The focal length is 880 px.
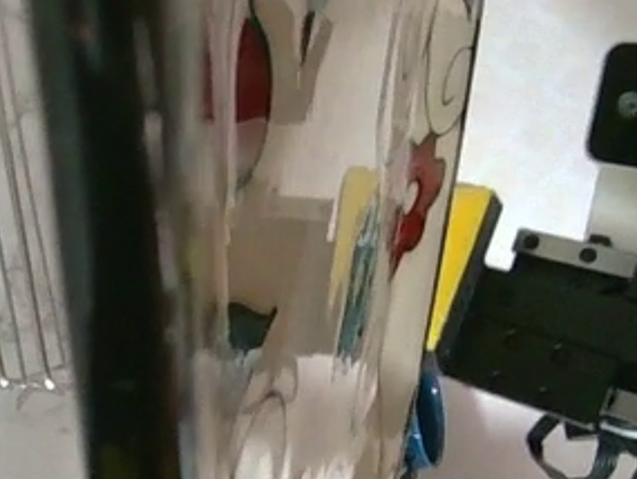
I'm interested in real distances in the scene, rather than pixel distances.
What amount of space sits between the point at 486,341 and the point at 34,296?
8.08 inches

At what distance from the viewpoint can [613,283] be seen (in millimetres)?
309

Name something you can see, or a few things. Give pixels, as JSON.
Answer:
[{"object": "plate", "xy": [137, 189]}]

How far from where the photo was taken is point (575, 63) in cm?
74.6

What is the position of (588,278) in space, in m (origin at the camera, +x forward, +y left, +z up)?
(0.311, -0.090, -0.014)

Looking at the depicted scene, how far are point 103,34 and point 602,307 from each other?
28.1 cm

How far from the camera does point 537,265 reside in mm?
319

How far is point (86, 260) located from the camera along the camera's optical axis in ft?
0.138

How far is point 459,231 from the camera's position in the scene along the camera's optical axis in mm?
294

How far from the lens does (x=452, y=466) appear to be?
817mm

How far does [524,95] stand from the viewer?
76.0 cm

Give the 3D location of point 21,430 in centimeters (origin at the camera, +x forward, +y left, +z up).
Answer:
(36.7, 13.0, -8.4)

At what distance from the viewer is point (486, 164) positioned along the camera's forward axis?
77.6 cm
